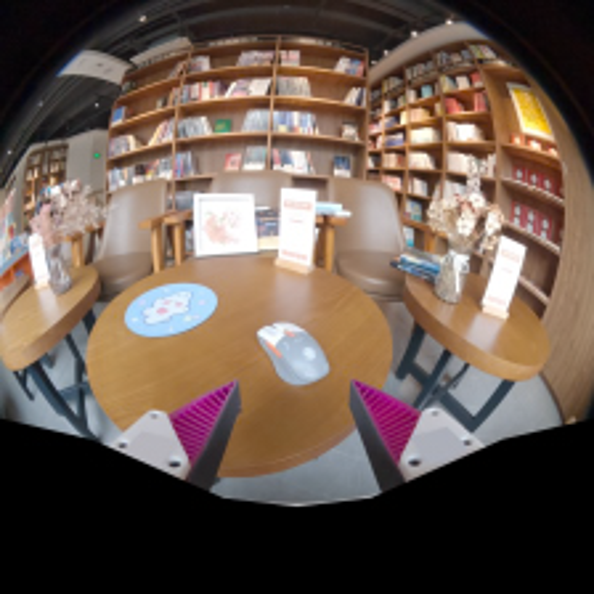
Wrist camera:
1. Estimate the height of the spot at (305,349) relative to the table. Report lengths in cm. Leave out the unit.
3.8
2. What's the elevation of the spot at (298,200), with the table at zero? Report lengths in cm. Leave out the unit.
18.3
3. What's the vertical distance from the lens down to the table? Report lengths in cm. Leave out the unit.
23.8
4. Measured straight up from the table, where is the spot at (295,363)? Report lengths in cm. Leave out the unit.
2.8
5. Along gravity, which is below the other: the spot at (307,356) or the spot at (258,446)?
spot at (258,446)
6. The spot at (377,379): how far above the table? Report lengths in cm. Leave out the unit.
0.0
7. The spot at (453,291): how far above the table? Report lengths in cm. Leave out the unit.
3.7
